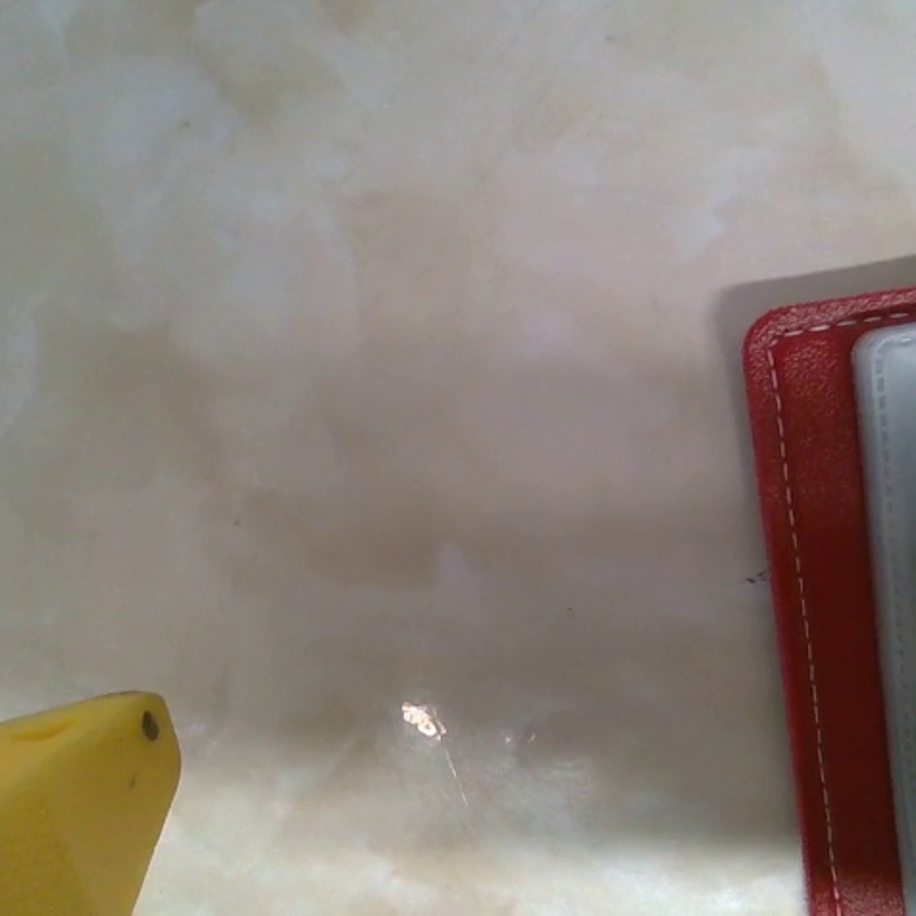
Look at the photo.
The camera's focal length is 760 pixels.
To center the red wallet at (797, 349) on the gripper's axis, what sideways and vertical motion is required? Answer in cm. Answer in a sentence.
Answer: To line the gripper up with the red wallet at (797, 349) in its own frame, it should move 3.0 centimetres to the right and 4.3 centimetres up.
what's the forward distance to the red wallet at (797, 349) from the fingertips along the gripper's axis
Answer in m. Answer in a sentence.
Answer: In the pointing direction, the distance still to close between the jaws and the red wallet at (797, 349) is 0.021 metres.
